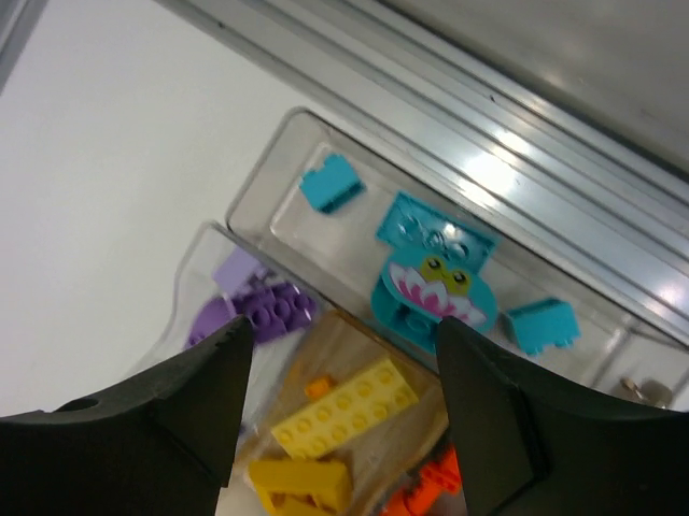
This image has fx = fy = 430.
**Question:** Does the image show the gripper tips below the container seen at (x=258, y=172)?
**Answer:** yes

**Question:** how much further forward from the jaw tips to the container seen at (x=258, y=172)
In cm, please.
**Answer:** 15.4 cm

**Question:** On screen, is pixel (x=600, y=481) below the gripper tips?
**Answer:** yes

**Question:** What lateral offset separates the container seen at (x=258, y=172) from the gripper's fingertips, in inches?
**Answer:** 2.3 in to the left

